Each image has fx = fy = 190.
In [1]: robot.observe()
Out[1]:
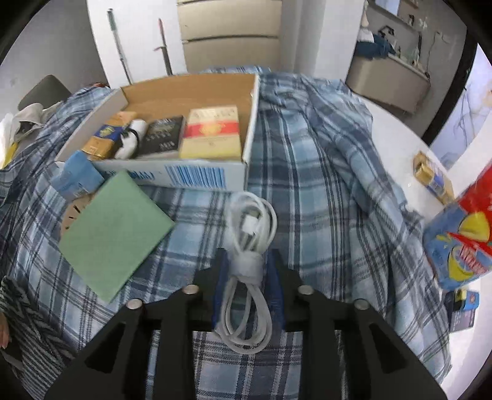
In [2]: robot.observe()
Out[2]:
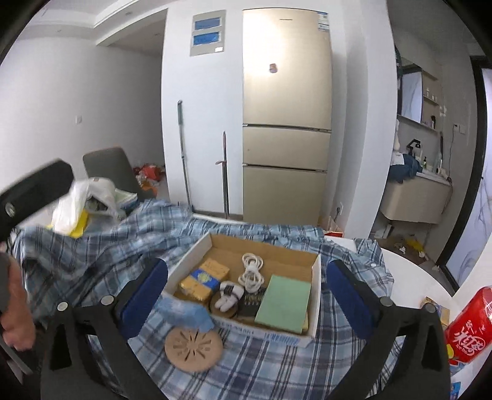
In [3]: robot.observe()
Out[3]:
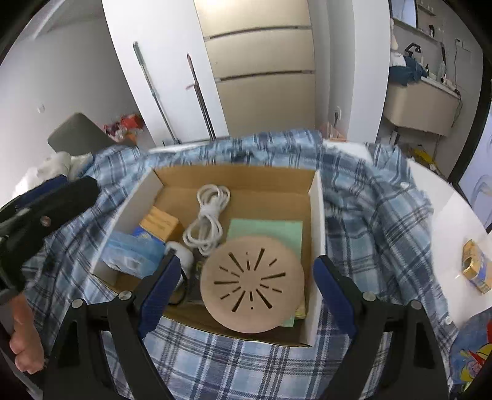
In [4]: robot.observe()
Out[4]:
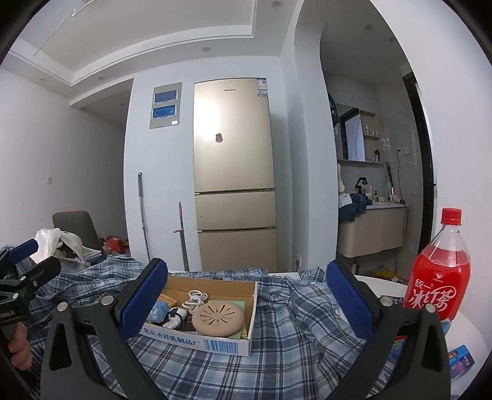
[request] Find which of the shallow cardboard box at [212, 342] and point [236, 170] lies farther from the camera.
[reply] point [236, 170]
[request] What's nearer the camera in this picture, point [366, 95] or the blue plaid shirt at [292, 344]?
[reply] the blue plaid shirt at [292, 344]
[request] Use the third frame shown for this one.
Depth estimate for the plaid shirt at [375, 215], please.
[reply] 0.170 m
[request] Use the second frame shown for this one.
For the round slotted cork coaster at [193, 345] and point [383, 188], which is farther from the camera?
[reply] point [383, 188]
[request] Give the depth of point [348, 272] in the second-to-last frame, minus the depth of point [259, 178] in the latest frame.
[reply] -1.024 m
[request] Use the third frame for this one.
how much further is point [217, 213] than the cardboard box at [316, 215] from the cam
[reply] 0.030 m
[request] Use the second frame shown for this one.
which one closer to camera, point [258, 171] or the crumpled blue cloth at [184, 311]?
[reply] the crumpled blue cloth at [184, 311]
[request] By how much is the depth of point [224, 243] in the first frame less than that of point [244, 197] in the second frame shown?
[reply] 1.102 m
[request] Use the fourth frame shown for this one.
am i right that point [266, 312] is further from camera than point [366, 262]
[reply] no
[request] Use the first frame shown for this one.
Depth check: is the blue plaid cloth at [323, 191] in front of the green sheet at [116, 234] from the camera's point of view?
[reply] no
